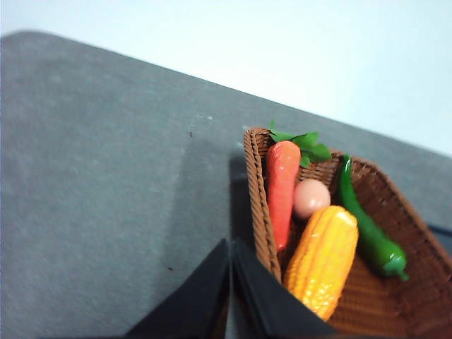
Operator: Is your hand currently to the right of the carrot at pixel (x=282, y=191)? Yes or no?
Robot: No
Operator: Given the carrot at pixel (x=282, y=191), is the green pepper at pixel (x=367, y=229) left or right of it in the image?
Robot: right
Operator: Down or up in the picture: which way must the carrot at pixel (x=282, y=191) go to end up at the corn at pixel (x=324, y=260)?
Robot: down
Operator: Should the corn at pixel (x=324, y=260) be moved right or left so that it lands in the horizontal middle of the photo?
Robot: left
